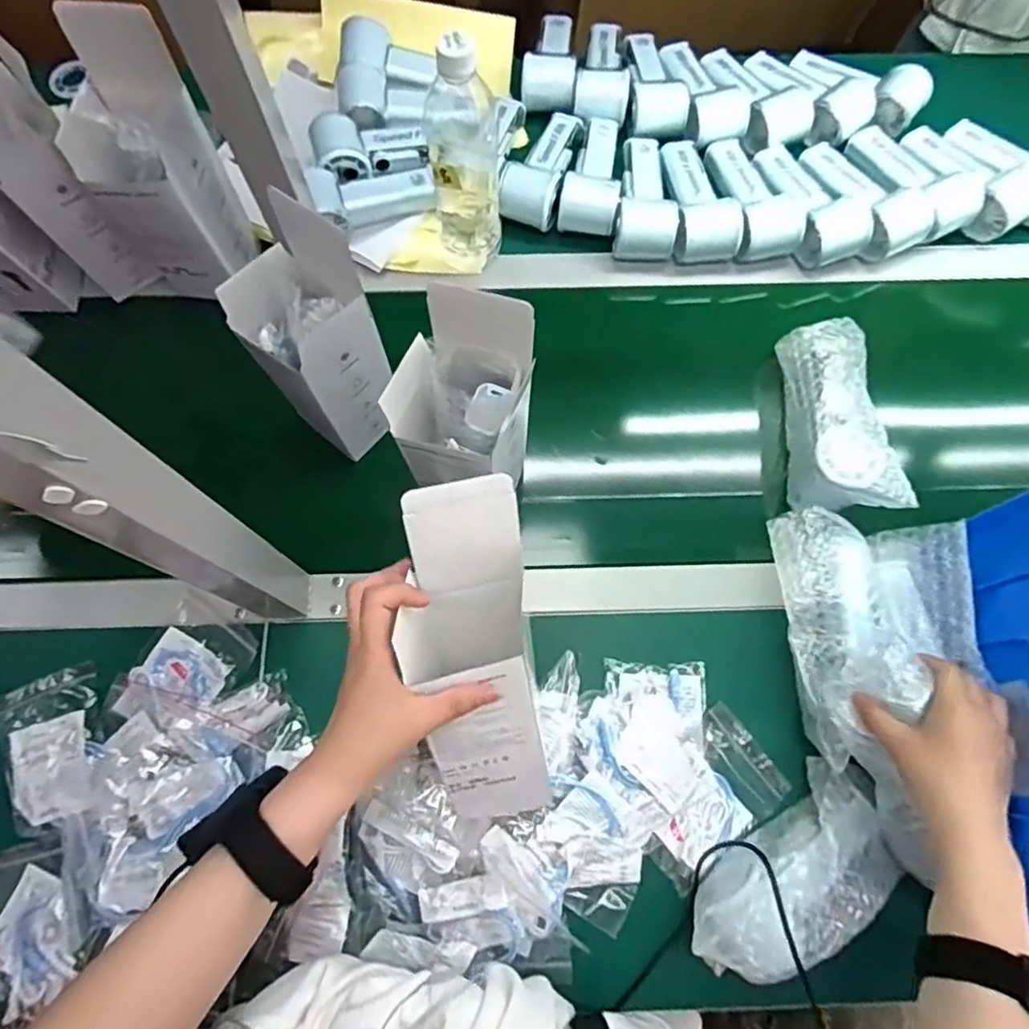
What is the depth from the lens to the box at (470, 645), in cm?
40.3
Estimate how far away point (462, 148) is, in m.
0.546
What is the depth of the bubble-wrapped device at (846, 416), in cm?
58.7
